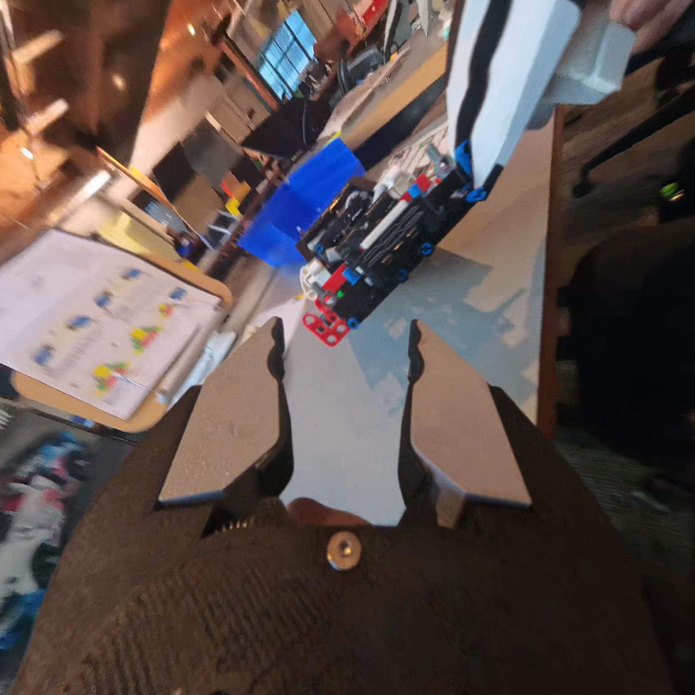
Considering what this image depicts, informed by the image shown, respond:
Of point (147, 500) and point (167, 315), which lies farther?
point (167, 315)

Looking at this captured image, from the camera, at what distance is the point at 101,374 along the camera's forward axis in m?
0.508

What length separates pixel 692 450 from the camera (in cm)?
47.0

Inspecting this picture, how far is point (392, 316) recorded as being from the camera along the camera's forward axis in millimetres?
301

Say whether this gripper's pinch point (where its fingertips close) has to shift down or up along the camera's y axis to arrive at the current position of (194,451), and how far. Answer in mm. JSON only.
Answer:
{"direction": "down", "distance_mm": 40}

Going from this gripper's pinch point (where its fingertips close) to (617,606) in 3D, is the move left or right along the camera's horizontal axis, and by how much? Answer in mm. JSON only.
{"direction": "right", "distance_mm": 44}

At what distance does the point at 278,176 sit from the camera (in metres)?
2.232

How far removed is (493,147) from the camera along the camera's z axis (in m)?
0.128

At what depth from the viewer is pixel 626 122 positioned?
1090 millimetres

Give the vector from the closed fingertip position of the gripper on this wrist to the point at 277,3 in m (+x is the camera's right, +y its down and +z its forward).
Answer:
(-1.129, -5.525, 4.548)

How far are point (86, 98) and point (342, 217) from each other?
7218 mm

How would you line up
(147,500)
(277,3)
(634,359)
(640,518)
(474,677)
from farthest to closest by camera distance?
(277,3) > (640,518) > (634,359) > (147,500) > (474,677)

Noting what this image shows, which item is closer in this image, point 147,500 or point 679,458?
point 147,500

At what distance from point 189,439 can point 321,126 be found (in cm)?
116.1

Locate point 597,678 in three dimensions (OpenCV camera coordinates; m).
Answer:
(0.032, 0.043, 0.038)

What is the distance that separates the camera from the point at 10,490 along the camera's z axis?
1.471 ft

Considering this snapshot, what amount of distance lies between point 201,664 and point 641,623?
0.214 feet

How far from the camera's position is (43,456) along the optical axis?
1.556 feet

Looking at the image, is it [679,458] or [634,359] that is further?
[679,458]

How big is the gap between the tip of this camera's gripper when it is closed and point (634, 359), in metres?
0.287

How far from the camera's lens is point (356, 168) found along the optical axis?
1.781 feet

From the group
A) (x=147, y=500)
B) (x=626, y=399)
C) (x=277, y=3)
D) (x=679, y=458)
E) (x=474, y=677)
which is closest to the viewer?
(x=474, y=677)

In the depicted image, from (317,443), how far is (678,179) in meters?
0.925

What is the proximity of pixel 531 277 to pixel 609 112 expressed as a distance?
1603mm

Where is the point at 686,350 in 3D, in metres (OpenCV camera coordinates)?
(0.268, 0.003, 0.230)

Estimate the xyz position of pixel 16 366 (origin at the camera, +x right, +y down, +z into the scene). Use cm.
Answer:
(-54.4, 3.1, 48.0)

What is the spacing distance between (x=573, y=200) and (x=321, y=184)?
0.998 m
